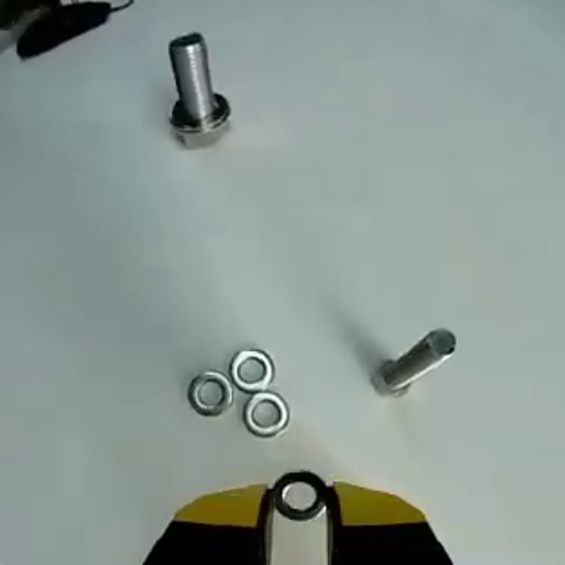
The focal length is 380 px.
* **the washer at (263, 430) grasp width (cm):** 2
